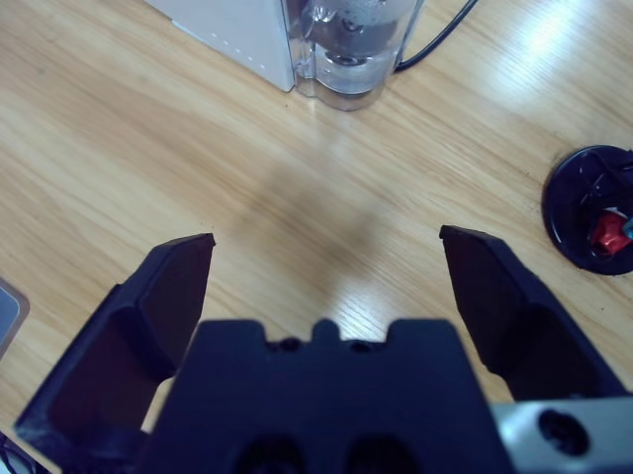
Where along the depth axis is the point at (x=501, y=314), counting from the camera in cm? A rough figure will do.
Answer:
9 centimetres
Where along the depth axis is the point at (x=529, y=335), counting from the camera in cm? A rough figure will do.
Answer:
8 centimetres
Where along the depth axis is the point at (x=46, y=343), counting from the camera in cm? A rough figure will do.
Answer:
24 centimetres
Where along the depth axis is the point at (x=229, y=276), counting from the camera in cm? A rough figure will do.
Answer:
25 centimetres
Where along the depth axis is the point at (x=617, y=267), counting from the camera in cm? A rough figure will do.
Answer:
24 centimetres
Where along the depth axis is the point at (x=81, y=298), counting from the camera in cm? A rough figure will do.
Answer:
24 centimetres
Distance of the point at (x=163, y=16) from the lens in cm? A rough figure will do.
Answer:
26 centimetres
dist the point at (x=81, y=298) to the point at (x=163, y=16) in cm? A rough figure will do.
Answer:
26 centimetres
